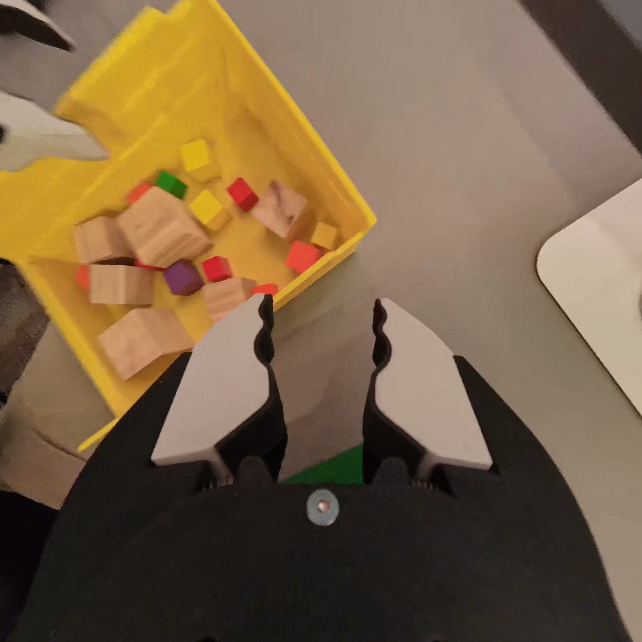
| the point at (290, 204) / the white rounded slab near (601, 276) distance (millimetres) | 279 |
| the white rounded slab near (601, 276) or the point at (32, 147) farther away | white rounded slab near (601, 276) |
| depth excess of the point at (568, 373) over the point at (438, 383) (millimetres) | 167 |
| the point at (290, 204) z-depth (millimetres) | 240 |
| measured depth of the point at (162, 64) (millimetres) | 211 |
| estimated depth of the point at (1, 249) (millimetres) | 255 |
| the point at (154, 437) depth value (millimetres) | 65 |
